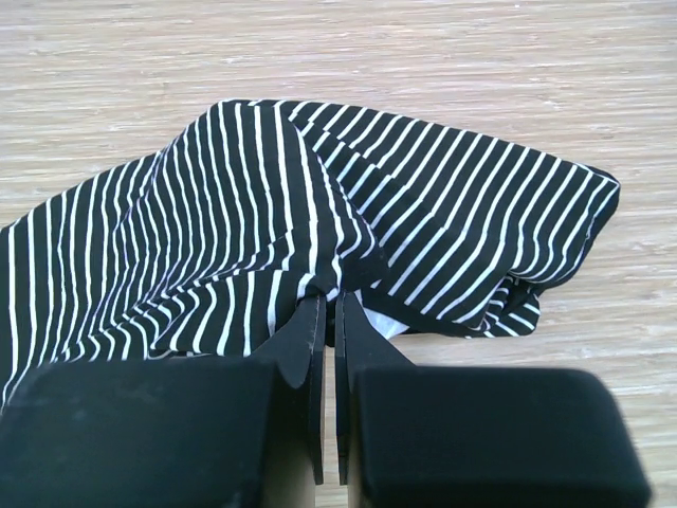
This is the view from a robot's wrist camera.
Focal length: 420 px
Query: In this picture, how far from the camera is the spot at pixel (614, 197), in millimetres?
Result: 246 mm
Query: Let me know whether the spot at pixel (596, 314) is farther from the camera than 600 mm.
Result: nope
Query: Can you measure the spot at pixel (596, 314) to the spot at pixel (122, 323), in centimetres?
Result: 28.2 cm
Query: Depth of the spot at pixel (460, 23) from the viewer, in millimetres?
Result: 351 mm
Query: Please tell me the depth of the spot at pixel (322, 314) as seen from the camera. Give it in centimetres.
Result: 12.6 cm
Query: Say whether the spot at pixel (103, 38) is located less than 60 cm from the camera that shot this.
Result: yep
